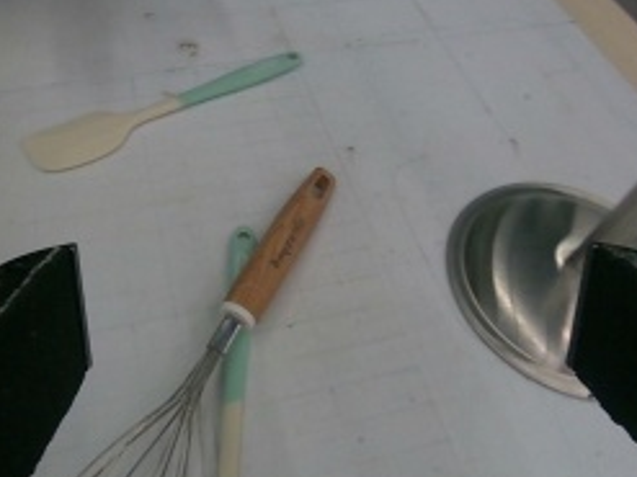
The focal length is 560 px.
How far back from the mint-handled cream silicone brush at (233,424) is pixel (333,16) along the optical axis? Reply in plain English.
Subtracting the depth of the mint-handled cream silicone brush at (233,424) from that of pixel (333,16) gives 20.7 centimeters.
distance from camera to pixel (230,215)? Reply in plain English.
Relative to the camera, pixel (230,215) sits at a depth of 34.3 centimeters.
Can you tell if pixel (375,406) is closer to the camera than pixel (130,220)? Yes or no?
yes
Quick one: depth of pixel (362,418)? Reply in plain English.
The distance from the camera to pixel (362,418) is 28.1 centimeters.
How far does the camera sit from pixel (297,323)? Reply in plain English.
The distance from the camera to pixel (297,323) is 30.7 centimeters.
